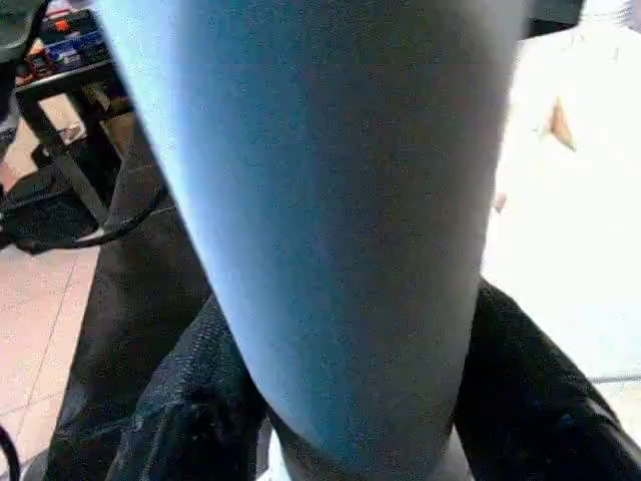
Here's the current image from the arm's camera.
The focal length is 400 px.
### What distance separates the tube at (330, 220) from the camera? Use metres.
0.044 m.

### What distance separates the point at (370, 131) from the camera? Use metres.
0.040 m.

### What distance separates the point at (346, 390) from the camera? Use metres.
0.060 m.

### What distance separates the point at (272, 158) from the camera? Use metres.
0.041 m.

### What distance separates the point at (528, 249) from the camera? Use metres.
0.302 m.

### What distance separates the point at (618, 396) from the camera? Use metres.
0.196 m.

